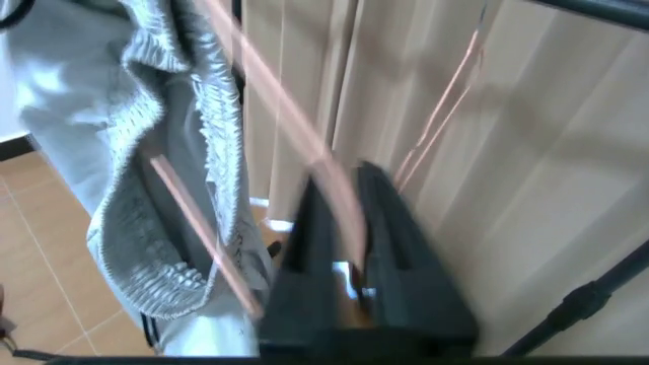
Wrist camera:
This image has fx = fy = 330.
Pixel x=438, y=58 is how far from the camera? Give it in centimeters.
62

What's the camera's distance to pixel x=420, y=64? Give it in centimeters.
66

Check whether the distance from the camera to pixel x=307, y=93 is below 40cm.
No

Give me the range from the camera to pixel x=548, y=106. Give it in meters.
0.57

